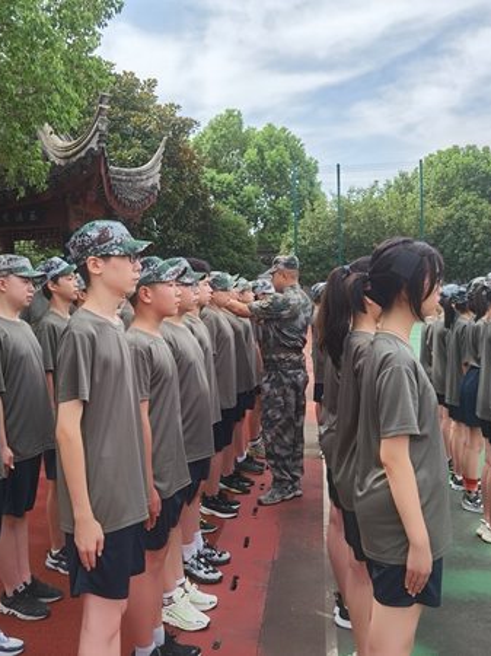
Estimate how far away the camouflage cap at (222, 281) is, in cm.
474.3
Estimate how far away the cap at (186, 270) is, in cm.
340.9
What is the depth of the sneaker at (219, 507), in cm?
472.6
